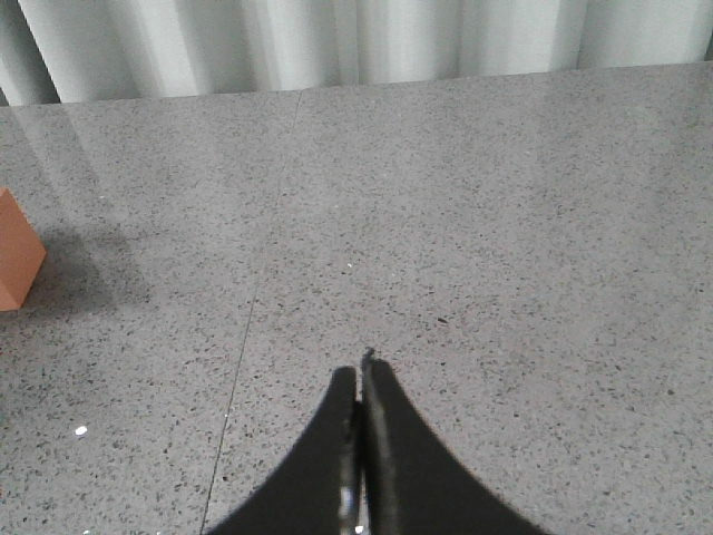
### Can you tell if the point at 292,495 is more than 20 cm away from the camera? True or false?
false

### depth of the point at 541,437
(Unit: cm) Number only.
27.8

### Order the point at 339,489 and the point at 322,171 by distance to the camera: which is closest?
point at 339,489

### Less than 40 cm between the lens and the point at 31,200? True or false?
false

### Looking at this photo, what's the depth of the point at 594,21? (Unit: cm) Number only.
60.6

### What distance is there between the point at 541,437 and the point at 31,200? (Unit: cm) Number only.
45.3

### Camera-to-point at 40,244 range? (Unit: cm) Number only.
41.5

